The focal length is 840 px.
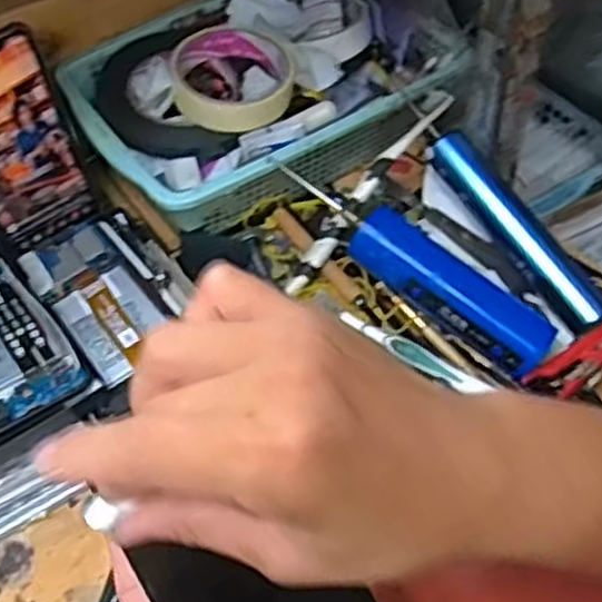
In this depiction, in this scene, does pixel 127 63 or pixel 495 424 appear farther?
pixel 127 63

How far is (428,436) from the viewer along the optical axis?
0.897ft

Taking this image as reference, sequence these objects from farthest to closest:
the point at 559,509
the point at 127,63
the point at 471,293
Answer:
the point at 127,63, the point at 471,293, the point at 559,509

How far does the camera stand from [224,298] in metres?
0.288

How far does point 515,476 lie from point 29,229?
0.397 m

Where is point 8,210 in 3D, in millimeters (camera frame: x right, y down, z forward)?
(-197, -61, 549)

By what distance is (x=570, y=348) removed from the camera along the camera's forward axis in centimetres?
53.1

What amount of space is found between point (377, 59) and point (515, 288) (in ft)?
0.807

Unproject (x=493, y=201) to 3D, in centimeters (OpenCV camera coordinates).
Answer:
(12.3, -6.4, 54.7)

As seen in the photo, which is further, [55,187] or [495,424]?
[55,187]

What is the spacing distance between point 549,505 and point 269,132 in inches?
14.79

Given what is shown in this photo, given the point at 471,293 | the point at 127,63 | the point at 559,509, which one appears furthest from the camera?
the point at 127,63

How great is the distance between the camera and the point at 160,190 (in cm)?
53.5

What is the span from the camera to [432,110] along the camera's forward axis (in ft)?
1.865

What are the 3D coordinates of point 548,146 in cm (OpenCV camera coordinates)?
(22.9, -14.5, 79.4)

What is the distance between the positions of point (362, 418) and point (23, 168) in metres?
0.368

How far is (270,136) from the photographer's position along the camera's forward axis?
588 mm

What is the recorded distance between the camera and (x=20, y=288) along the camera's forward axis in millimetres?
515

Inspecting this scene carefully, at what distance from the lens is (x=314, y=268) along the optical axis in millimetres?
551

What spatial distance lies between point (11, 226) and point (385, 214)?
9.84 inches

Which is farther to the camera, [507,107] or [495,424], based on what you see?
[507,107]

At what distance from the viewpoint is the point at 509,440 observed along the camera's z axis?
0.933 feet

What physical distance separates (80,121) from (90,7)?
0.097 metres
